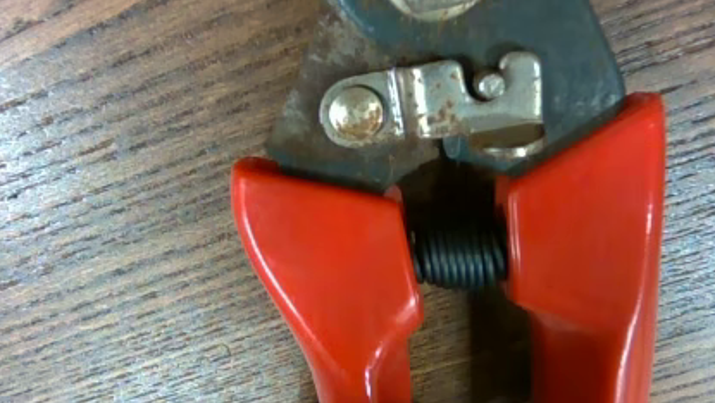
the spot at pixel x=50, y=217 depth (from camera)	3.2 in
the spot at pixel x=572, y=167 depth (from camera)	2.6 in
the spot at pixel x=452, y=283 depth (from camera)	2.9 in
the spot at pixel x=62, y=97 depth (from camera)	3.0 in
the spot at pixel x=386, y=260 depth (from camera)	2.8 in
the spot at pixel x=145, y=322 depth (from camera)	3.4 in
